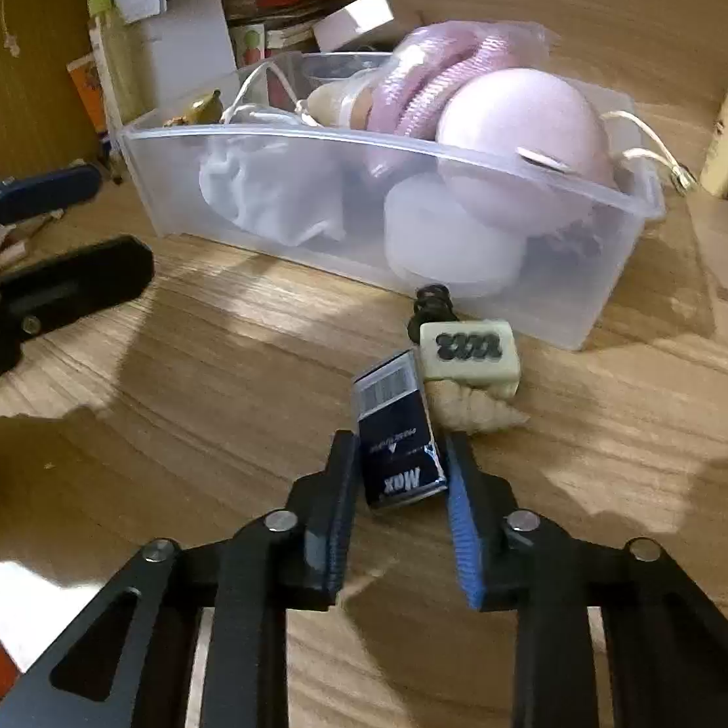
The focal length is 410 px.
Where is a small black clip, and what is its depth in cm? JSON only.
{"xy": [435, 301], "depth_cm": 15.2}
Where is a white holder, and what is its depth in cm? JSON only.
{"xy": [187, 47], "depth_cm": 24.7}
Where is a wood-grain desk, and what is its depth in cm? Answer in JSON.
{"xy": [633, 467], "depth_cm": 12.2}
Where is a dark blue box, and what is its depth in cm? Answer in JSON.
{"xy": [397, 434], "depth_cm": 11.6}
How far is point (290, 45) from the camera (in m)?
0.258
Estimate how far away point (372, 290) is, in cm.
18.1
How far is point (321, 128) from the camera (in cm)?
12.7
